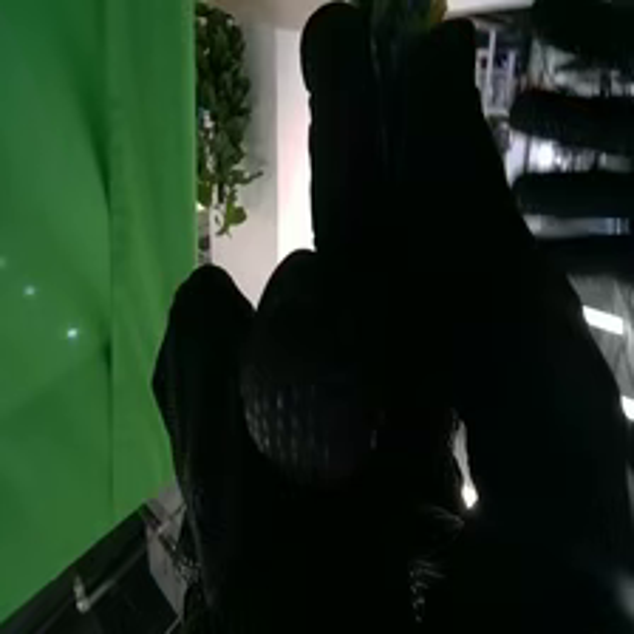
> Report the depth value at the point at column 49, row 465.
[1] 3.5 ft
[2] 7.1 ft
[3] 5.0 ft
1
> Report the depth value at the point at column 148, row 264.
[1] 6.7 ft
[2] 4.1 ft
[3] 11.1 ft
2
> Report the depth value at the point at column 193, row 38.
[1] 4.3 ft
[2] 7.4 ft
1
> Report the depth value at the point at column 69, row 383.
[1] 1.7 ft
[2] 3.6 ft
2
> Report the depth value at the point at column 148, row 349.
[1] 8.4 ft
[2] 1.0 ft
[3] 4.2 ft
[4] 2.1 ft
3
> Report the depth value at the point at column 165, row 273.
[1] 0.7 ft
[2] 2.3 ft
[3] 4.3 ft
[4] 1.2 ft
3
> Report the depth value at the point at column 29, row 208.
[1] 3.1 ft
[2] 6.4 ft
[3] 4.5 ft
1
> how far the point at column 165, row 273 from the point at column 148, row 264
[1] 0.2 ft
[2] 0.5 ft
1
